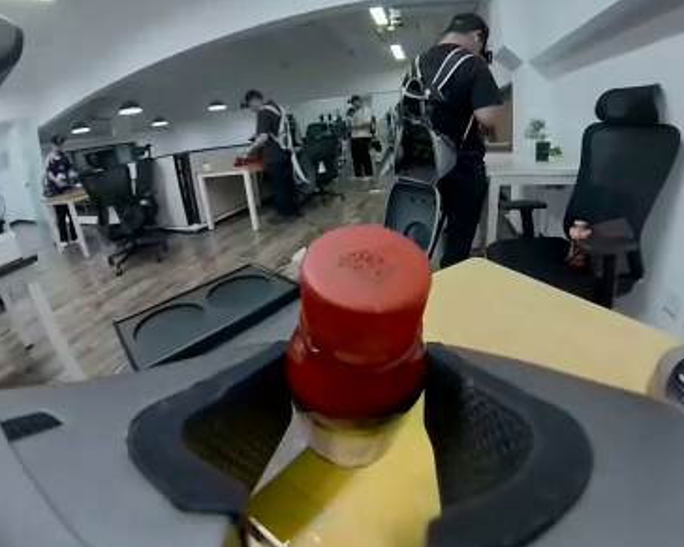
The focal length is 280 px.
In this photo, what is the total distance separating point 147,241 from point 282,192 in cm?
165.8

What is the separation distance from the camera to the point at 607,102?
76.5cm

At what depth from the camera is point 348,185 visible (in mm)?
5136

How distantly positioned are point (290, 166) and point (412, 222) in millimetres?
2276

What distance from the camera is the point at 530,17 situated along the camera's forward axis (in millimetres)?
1184

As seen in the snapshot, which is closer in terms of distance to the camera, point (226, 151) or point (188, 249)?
point (188, 249)

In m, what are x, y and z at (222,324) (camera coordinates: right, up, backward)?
(-0.125, -0.056, -0.296)

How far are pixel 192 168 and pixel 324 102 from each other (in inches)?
111.38

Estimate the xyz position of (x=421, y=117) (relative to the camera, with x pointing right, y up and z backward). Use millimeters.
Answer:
(344, 658, -1058)

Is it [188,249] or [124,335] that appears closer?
[124,335]

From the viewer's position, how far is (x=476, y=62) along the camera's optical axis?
0.878 metres

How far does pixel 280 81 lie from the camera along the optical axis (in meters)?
4.459

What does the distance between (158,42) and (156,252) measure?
2.475 metres

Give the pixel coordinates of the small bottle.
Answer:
(357, 328)

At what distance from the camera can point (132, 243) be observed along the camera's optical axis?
2.651m

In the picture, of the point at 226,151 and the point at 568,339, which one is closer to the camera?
the point at 568,339

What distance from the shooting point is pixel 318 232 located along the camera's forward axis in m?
3.019

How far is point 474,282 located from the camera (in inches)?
18.52
